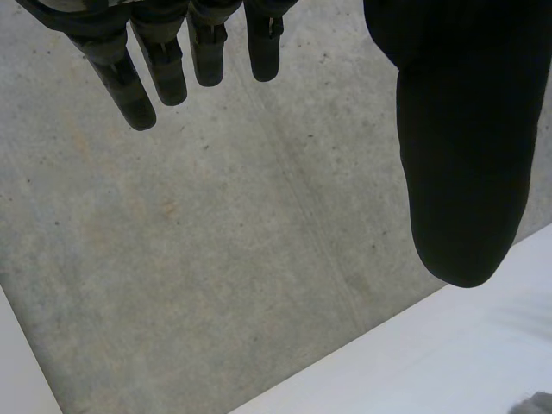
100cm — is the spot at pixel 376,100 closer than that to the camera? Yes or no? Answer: Yes
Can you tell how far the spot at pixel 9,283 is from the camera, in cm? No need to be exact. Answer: About 60cm
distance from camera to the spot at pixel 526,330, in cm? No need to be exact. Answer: About 48cm
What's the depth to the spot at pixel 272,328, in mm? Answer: About 680mm
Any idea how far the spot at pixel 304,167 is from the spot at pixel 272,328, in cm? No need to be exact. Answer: About 34cm
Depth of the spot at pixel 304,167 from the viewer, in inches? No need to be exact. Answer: About 28in
